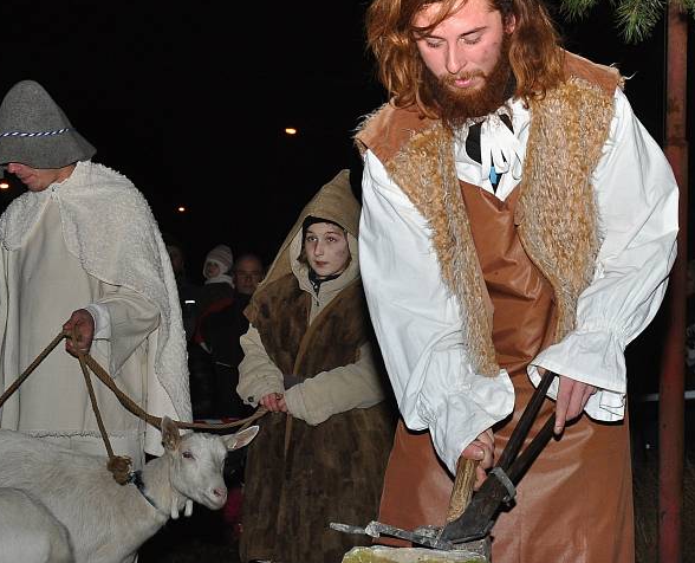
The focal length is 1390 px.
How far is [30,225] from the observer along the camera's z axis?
6.33 metres

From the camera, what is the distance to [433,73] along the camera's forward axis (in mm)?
3579

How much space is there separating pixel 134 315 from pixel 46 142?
87 cm

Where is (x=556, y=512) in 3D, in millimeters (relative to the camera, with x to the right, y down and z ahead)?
(513, 568, 3409)

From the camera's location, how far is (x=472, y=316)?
11.2 feet

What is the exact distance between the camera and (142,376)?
6.50 m

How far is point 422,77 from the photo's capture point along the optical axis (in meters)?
3.64

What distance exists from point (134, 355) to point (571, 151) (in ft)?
11.4

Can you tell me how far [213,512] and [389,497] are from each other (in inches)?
290

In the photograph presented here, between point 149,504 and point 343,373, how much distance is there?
116 cm

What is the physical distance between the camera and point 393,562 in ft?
9.52

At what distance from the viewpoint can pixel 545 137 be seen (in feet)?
11.2

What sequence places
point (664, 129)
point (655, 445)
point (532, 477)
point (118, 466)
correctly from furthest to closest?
1. point (655, 445)
2. point (664, 129)
3. point (118, 466)
4. point (532, 477)

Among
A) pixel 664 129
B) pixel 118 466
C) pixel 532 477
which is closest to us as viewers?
pixel 532 477

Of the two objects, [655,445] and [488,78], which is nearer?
[488,78]

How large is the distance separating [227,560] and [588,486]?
6855 mm

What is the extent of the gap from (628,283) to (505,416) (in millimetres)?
432

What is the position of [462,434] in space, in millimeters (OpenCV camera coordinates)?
(271, 360, 3262)

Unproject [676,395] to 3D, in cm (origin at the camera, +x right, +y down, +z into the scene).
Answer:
(195, 68, 822)

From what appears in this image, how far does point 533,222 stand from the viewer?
11.1ft

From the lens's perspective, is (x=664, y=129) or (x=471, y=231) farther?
(x=664, y=129)

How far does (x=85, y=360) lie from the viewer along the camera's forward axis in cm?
589

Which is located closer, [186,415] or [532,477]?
[532,477]
